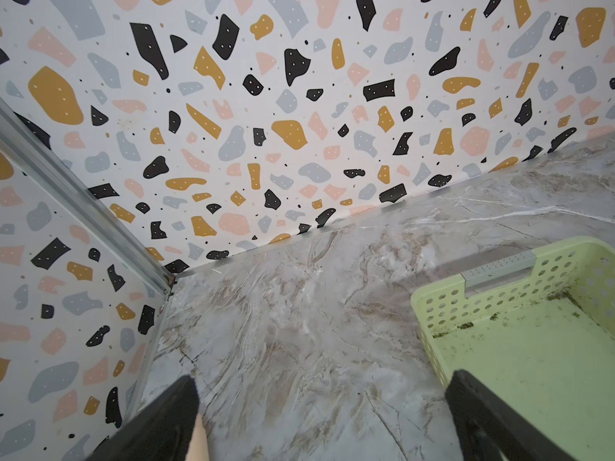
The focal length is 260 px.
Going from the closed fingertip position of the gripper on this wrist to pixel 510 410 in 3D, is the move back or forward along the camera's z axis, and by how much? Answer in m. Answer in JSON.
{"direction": "back", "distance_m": 0.023}

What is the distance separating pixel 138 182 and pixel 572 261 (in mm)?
630

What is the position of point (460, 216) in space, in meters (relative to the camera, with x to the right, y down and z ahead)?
(0.273, -0.023, 0.443)

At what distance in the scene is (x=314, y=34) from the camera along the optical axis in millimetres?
372

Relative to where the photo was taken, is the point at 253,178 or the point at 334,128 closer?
the point at 334,128

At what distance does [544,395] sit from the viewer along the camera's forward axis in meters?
0.241

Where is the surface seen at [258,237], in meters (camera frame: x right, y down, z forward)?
(-0.105, 0.016, 0.569)

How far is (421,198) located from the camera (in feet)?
1.724

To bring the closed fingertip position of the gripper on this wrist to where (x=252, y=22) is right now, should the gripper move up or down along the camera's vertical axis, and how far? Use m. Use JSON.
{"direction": "up", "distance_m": 0.312}

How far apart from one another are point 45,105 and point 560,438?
710 millimetres

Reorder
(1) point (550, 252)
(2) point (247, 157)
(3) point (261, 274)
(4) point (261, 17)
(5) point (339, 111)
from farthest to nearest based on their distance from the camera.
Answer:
(3) point (261, 274), (2) point (247, 157), (5) point (339, 111), (4) point (261, 17), (1) point (550, 252)

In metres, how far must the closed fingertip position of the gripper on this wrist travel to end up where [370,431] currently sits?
0.244

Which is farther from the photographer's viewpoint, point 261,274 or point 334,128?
point 261,274

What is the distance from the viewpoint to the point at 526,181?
45.0 centimetres

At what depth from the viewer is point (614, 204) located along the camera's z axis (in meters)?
0.365

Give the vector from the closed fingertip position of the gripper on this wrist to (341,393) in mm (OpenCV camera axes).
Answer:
(37, 132, 215)

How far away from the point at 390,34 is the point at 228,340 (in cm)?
49.9

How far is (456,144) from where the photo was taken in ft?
1.610

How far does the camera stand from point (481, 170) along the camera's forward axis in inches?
20.75

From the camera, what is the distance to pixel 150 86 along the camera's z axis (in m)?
0.389

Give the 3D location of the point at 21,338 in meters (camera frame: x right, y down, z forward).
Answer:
(-0.365, 0.130, 0.346)

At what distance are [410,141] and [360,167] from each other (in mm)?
101

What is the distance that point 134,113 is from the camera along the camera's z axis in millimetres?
406

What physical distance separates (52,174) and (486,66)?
700 mm

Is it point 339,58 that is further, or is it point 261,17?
point 339,58

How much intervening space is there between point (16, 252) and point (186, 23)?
0.364 metres

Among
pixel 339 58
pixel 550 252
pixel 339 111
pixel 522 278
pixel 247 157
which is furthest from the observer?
pixel 247 157
